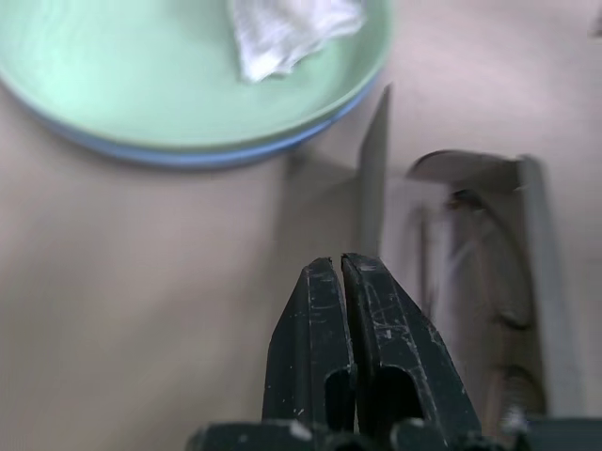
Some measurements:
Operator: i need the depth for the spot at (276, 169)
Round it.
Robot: 6 inches.
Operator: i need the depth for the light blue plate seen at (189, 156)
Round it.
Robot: 5 inches.
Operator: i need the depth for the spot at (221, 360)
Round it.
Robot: 5 inches.
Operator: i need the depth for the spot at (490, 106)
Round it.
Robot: 8 inches.
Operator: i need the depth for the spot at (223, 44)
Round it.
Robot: 7 inches.
